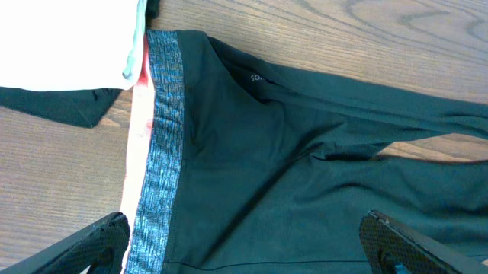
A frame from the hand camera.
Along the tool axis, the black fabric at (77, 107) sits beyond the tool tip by 19.1 cm.
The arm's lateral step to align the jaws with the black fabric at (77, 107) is 18.9 cm left.
